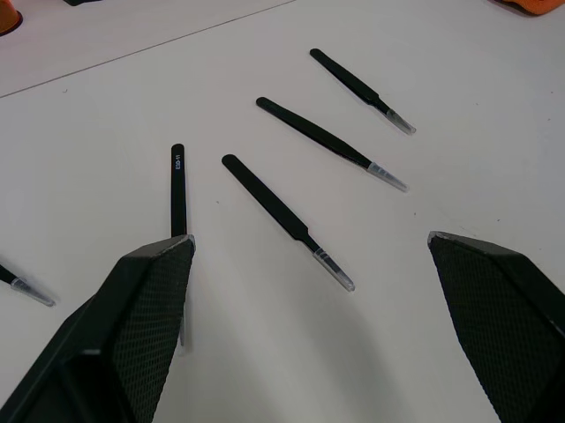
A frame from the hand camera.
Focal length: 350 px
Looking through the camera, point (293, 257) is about 17.2 centimetres away.
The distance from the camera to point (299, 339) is 15.0 centimetres.
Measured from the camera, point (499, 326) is 7.1 centimetres away.
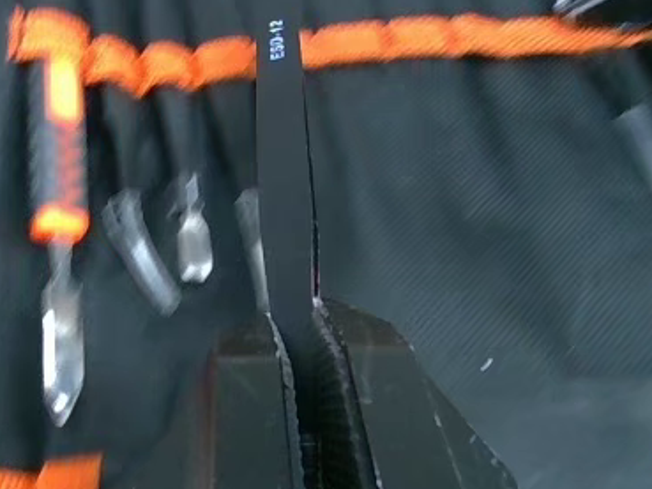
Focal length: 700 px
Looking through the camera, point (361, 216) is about 14.8 centimetres away.
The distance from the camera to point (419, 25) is 17.6 centimetres.
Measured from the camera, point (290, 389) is 7.1 centimetres away.
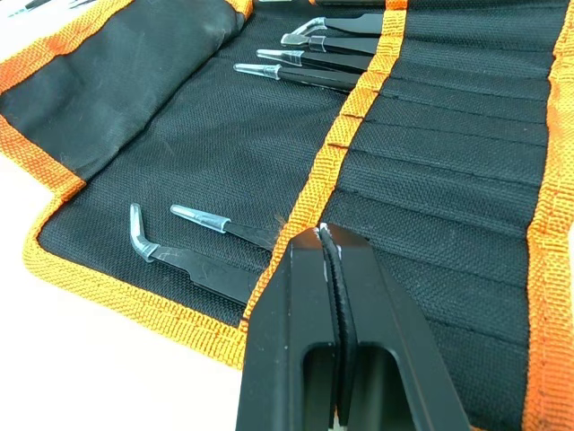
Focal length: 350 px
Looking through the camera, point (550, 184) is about 9.7 centimetres away.
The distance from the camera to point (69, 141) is 13.1 centimetres.
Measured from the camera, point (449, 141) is 11.3 centimetres away.
